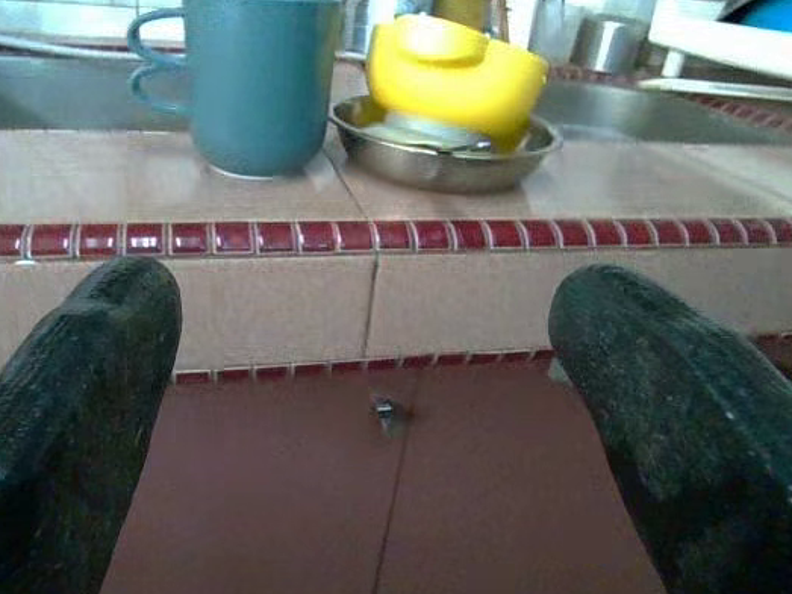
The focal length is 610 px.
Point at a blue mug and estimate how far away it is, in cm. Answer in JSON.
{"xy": [258, 59], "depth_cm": 31.5}
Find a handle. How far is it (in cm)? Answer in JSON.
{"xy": [161, 59], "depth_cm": 32.5}
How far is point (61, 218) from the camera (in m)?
0.28
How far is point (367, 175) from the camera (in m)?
0.36
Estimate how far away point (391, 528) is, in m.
0.50
